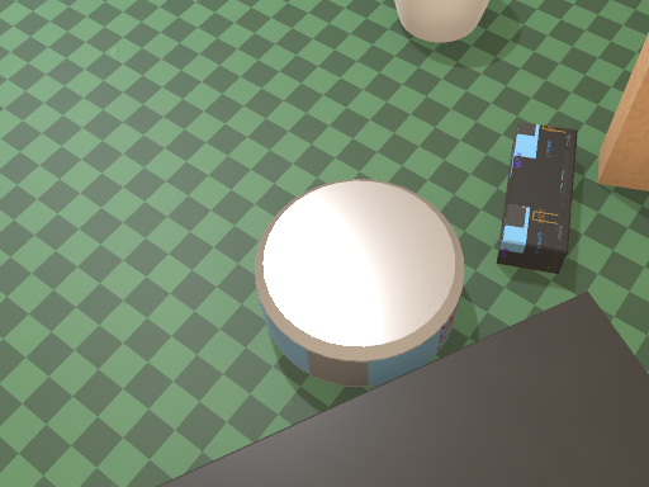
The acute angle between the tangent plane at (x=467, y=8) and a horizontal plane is 83°.
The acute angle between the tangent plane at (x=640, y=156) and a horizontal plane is 90°.
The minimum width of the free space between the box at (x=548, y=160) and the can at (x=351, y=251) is 0.021 meters.
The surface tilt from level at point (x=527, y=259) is 90°.
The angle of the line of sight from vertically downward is 32°.
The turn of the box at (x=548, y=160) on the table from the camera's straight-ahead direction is 17°.
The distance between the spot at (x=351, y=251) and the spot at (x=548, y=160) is 0.106 meters.
